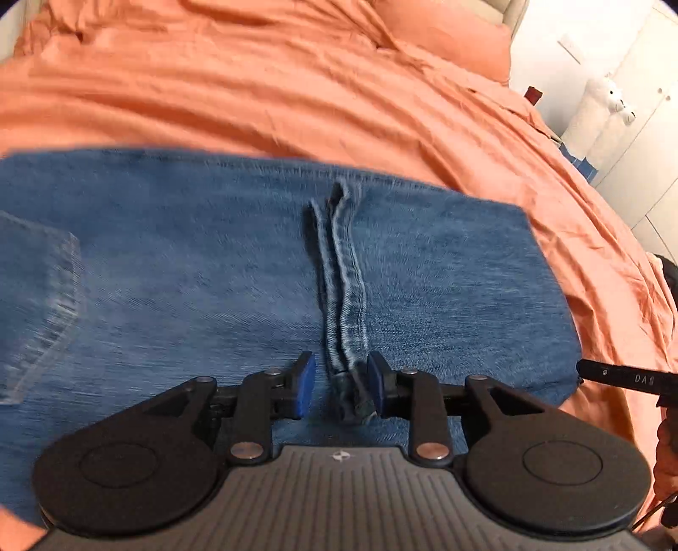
So how far is the spot at column 82, row 221 from the orange bedsheet at column 263, row 88 (cm)? Number only.
25.6
What's the distance to the orange bedsheet at column 263, row 88 from the camera position (cm)? Number only.
31.0
What distance separates the spot at column 279, row 300 from the spot at column 270, row 204 (cm)? Number only.
8.0
